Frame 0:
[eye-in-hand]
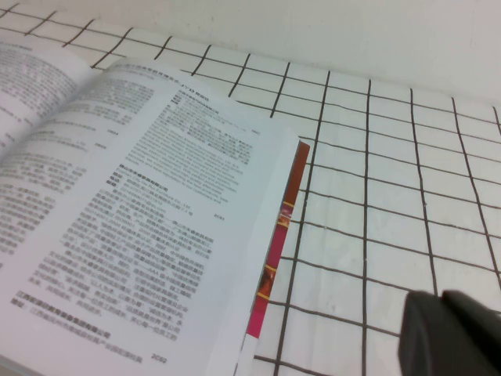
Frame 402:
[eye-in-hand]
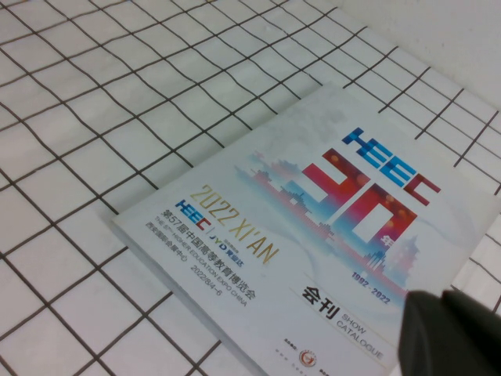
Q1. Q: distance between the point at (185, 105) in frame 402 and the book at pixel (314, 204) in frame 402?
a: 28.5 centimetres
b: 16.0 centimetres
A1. b

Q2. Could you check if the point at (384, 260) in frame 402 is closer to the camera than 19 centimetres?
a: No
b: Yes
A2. a

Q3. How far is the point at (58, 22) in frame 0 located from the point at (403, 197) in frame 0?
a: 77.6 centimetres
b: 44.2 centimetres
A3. b

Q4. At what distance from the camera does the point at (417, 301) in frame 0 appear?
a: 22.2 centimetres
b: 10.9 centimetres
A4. b

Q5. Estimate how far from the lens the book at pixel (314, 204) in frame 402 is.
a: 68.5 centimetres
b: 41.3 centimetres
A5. b

